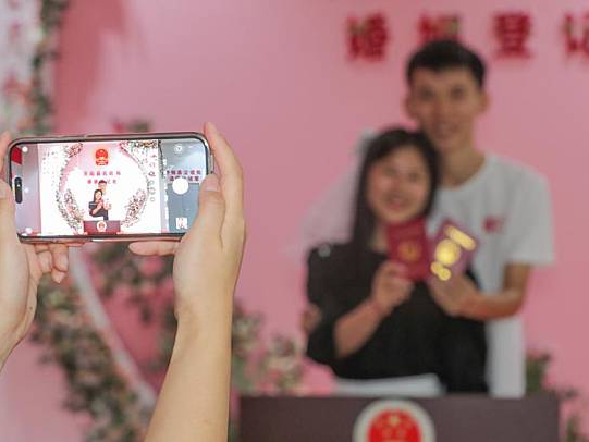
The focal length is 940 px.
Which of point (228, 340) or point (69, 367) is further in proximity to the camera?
point (69, 367)

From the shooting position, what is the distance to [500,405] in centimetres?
254

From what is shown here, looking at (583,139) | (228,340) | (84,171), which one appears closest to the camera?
(228,340)

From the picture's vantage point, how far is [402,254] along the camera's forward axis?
2689 mm

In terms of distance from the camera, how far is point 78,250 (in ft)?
9.15

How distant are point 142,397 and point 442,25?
1.39 meters

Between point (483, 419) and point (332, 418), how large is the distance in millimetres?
409

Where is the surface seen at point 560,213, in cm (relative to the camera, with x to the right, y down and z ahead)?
(75, -2, 265)

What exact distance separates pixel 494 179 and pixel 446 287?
1.11ft

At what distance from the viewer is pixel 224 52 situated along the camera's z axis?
2.79m

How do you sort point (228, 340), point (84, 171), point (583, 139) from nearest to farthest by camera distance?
point (228, 340) < point (84, 171) < point (583, 139)

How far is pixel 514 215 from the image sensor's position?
2660mm

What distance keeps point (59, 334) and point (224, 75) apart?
909 millimetres

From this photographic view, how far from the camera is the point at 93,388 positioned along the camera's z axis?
279 centimetres

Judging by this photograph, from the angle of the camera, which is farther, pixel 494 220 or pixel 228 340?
pixel 494 220

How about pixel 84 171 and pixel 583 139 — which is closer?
pixel 84 171

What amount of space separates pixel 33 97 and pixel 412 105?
3.66 ft

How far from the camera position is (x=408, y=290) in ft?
8.80

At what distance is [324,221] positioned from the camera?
275 cm

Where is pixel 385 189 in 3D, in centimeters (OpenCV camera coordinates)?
(26, -9, 270)

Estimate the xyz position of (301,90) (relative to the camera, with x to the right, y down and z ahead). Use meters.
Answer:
(0.02, -0.38, 2.76)

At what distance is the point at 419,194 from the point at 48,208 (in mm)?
1717

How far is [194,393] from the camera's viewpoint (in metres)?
0.83
